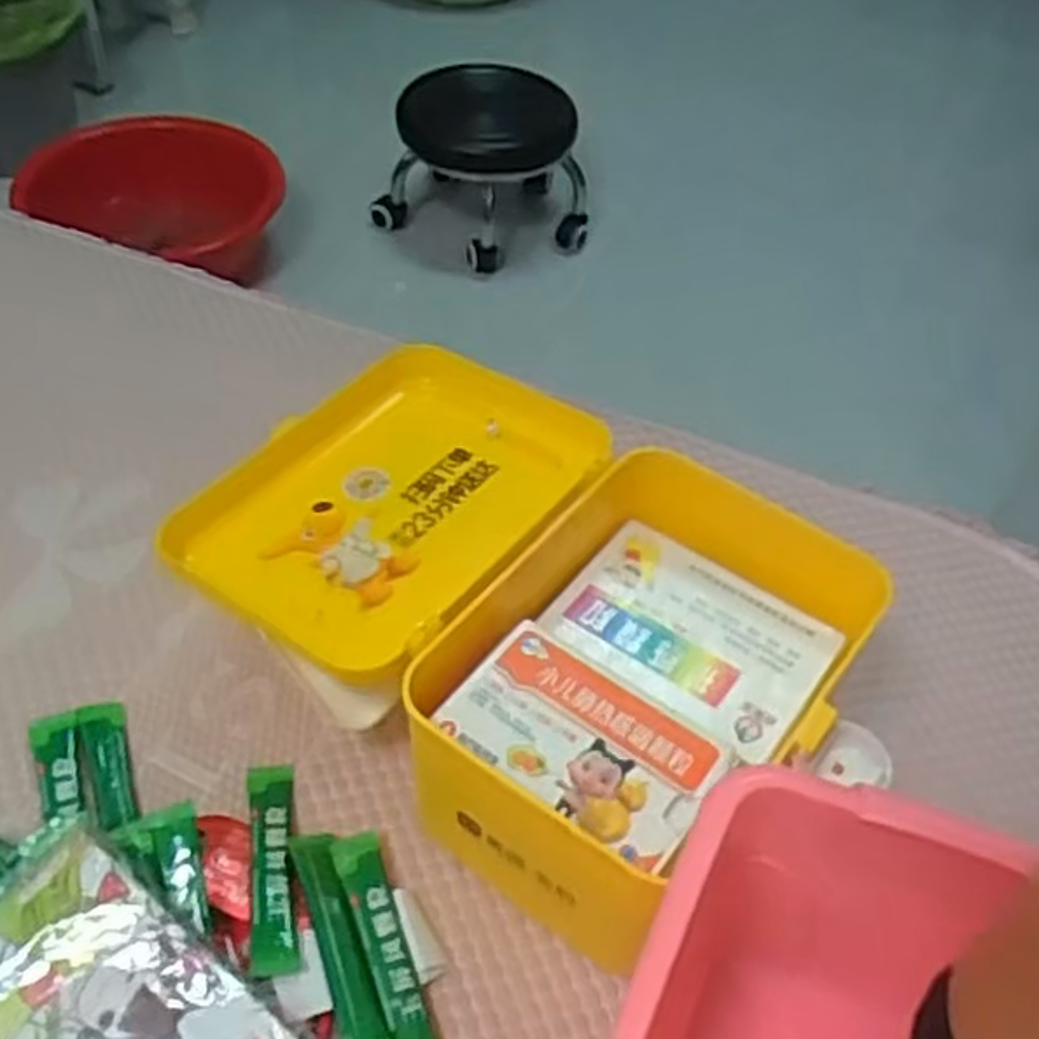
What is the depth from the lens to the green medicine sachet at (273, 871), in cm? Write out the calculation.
Edge pixels: (272, 765), (274, 977)
True size parallel to the image plane ≈ 10.6 cm
Size in pixels = √((274 - 272)² + (977 - 765)²) = 212 px
Focal length ≈ 1090 px
Depth = focal length · true size / size in pixels = 1090 · 10.6 / 212 = 54.5 cm
